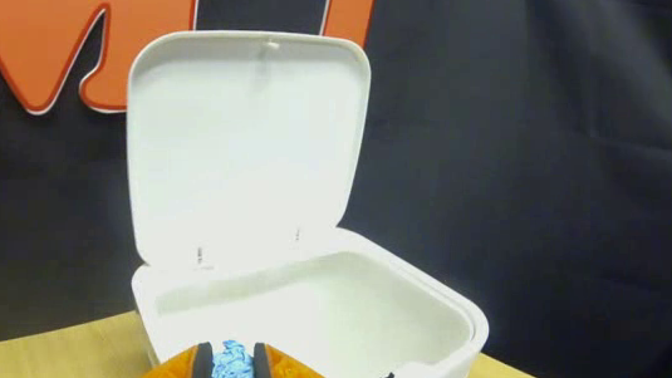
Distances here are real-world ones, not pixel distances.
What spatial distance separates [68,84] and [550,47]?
2.824 ft

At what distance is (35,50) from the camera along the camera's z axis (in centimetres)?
27.6

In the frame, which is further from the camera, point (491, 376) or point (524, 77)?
point (524, 77)

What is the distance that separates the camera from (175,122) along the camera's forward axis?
9.30 inches

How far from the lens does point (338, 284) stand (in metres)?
0.38

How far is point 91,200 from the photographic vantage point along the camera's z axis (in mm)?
399

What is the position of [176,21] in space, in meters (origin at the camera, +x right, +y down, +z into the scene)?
(-0.162, -0.206, 0.372)

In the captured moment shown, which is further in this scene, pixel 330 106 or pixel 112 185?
pixel 112 185

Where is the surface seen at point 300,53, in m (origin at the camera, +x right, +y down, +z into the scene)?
(-0.021, -0.110, 0.273)

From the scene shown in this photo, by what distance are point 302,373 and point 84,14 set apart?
0.39 m

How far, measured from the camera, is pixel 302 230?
0.35 meters

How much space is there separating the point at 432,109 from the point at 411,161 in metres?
0.12

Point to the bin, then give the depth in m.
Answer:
[304, 320], 0.400 m

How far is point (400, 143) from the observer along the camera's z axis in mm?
748

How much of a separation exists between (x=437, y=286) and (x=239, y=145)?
0.19 metres

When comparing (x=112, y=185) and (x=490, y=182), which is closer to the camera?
(x=112, y=185)

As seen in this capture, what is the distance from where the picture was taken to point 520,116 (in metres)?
0.79

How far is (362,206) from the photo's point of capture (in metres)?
0.74
